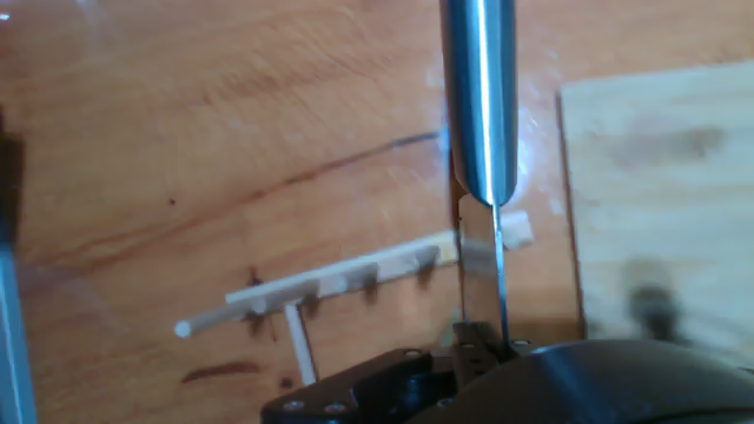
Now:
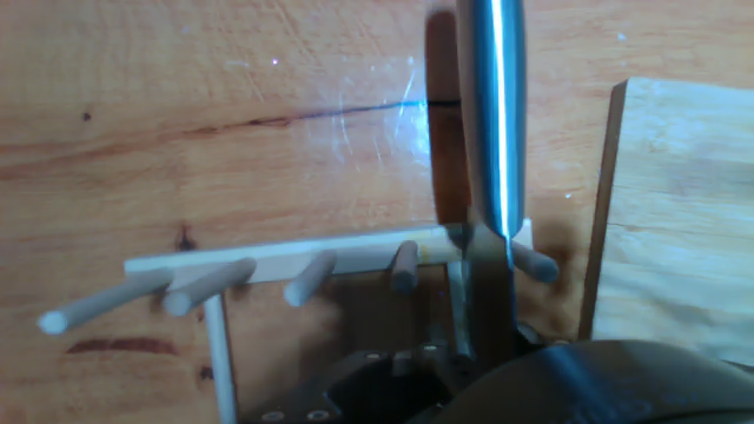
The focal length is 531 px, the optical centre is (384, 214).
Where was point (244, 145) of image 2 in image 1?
[284, 204]
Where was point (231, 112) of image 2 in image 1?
[273, 179]
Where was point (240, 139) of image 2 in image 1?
[281, 200]
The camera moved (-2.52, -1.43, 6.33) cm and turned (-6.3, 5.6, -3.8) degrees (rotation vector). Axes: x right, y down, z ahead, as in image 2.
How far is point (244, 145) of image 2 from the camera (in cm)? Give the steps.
Same point in image 1: (284, 204)
Lens distortion: small
With the camera's turn undone = (284, 204) rotated by (6.3, -5.6, 3.8) degrees = (231, 136)
Parallax in x = 231 − 244 = -13 px
Pixels from centre = 231 − 384 = -153 px
Depth = (focal length × move right − pixels from centre × move ahead) / parallax = (531 × (-2.52) − (-153) × 6.33) / (-13) = (-1338.12 − (-968.49)) / (-13) = -369.63 / (-13) = 28.4 cm
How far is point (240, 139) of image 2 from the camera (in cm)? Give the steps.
Same point in image 1: (281, 200)
Lens distortion: small
With the camera's turn undone = (281, 200) rotated by (6.3, -5.6, 3.8) degrees = (228, 131)
Parallax in x = 228 − 240 = -12 px
Pixels from centre = 228 − 384 = -156 px
Depth = (focal length × move right − pixels from centre × move ahead) / parallax = (531 × (-2.52) − (-156) × 6.33) / (-12) = (-1338.12 − (-987.48)) / (-12) = -350.64 / (-12) = 29.2 cm
